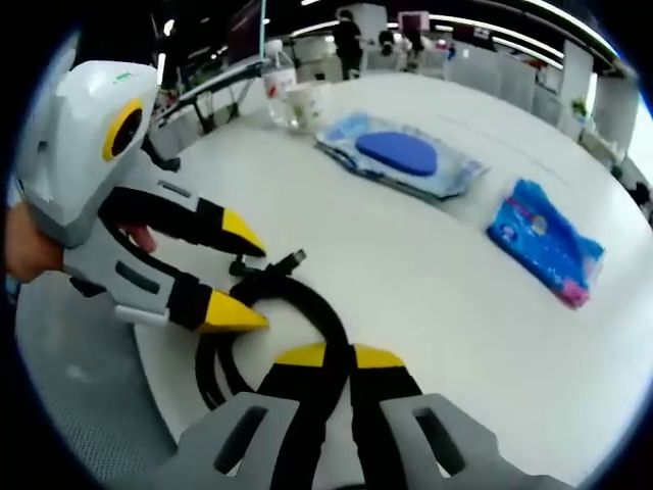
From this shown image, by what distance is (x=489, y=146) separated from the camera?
256mm

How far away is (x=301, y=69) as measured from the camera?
3424mm

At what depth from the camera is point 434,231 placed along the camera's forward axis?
0.553 feet

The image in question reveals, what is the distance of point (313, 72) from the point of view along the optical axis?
3417 mm

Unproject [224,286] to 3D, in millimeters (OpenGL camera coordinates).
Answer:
(-91, -31, -159)

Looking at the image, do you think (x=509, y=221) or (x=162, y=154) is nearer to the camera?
(x=509, y=221)

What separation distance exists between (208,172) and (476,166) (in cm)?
37.9

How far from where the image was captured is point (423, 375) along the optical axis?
0.346ft

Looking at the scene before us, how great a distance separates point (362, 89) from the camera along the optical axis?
50.4 centimetres

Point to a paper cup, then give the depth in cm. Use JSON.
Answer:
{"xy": [307, 102], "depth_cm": 26.1}

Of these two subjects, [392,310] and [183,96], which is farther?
[183,96]

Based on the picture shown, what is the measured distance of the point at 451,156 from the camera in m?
0.22

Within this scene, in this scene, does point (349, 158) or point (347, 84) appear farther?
point (347, 84)

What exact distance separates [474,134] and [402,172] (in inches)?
8.67

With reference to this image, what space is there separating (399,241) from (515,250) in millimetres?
108

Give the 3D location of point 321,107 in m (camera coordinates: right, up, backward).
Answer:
(-0.021, 0.211, -0.274)

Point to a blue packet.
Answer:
[541, 240]

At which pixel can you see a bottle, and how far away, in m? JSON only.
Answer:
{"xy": [273, 82], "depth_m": 0.281}

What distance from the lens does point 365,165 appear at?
0.732ft

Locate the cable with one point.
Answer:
[307,296]

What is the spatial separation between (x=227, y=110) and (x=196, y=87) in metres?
1.33
